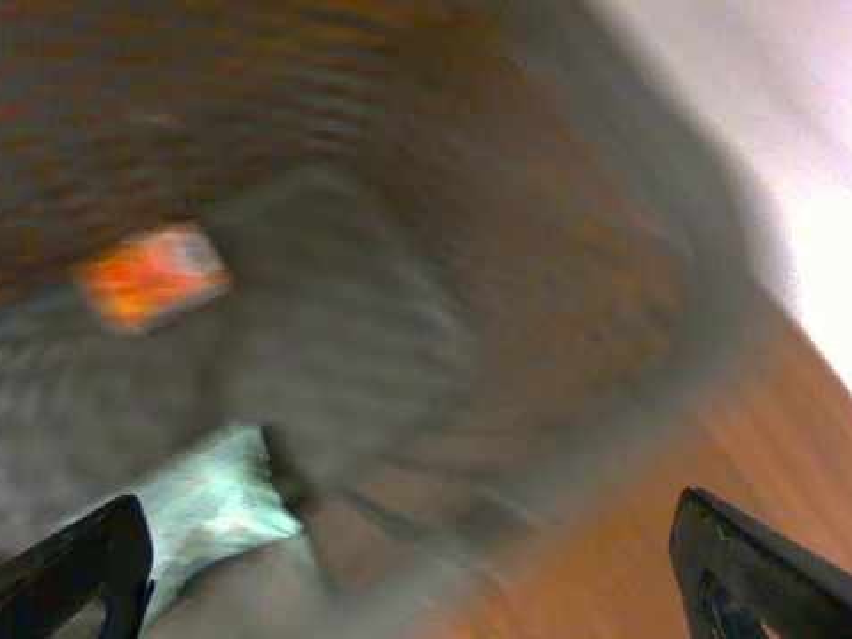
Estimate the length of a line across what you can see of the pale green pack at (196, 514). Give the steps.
Actual size ≈ 7.3 cm
Endpoints: (166, 463), (222, 558)
Apparent size = √((222 - 166)² + (558 - 463)²) = 110 px
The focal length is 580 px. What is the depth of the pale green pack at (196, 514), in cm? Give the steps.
Distance = focal length · actual size / apparent size = 580 · 7.3 / 110 = 38.5 cm
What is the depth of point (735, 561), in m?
0.077
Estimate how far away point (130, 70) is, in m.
0.288
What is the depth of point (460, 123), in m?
0.350
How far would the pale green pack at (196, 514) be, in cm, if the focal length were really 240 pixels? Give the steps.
Distance = focal length · actual size / apparent size = 240 · 7.3 / 110 = 15.9 cm
